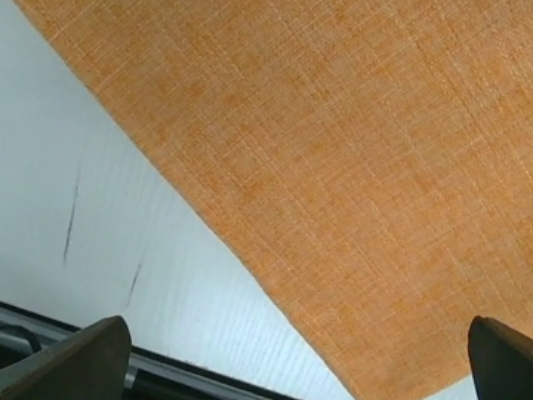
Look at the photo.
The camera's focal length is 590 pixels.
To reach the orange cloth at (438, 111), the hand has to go right.
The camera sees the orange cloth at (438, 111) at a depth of 25.7 centimeters.
